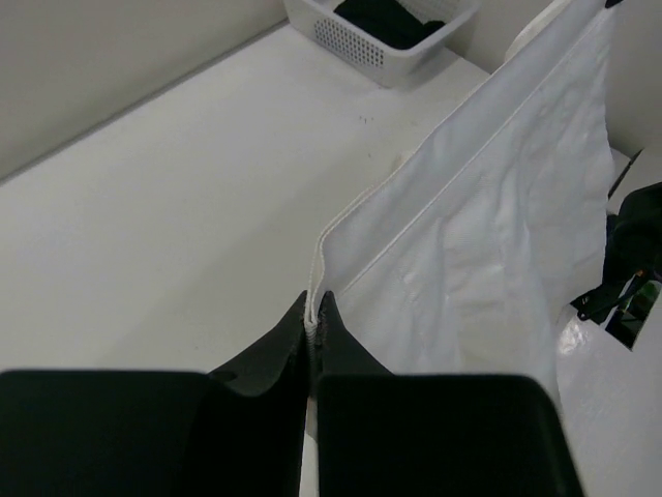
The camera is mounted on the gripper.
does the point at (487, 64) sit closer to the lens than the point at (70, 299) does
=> No
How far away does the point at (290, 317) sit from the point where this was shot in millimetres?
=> Looks like 116 millimetres.
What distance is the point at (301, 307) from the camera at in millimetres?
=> Depth: 126 millimetres.
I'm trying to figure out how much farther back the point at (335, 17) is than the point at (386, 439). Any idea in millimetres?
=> 681 millimetres, approximately.
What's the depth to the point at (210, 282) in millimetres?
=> Roughly 560 millimetres from the viewpoint.
